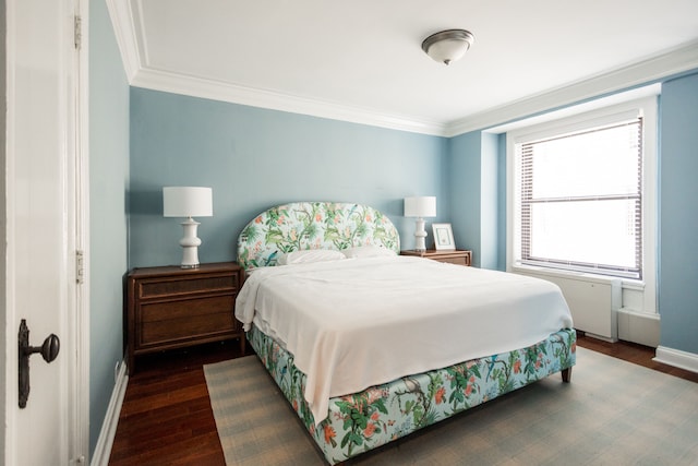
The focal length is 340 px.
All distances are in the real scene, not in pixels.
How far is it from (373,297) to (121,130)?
85.7 inches

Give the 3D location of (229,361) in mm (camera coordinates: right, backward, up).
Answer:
(-970, -2744, -1045)

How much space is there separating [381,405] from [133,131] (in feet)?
9.86

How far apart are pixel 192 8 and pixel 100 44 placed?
73 cm

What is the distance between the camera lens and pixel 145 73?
117 inches

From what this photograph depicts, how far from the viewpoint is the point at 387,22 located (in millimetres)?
2275

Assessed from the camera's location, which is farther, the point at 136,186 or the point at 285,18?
the point at 136,186

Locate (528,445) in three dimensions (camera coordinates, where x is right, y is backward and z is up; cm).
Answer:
(91, -172, -108)

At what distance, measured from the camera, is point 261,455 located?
1670 mm

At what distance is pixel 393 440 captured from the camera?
1.63 meters

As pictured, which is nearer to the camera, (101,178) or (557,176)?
(101,178)

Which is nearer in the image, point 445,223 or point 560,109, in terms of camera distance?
point 560,109

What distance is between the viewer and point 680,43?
253 cm

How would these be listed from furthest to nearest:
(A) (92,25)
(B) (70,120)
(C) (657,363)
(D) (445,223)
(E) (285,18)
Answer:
(D) (445,223)
(C) (657,363)
(E) (285,18)
(A) (92,25)
(B) (70,120)

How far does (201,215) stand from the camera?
2.85 m

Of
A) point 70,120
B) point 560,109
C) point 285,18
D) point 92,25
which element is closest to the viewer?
point 70,120

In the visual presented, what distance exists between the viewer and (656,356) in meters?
2.82

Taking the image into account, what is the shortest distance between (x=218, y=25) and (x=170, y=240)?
184 cm

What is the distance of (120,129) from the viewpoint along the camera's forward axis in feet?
7.88

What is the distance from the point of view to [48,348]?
0.68 m

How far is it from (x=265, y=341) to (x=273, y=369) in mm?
228

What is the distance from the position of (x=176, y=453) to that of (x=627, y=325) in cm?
386

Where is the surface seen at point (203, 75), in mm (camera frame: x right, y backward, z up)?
(-1339, -3107, 1444)
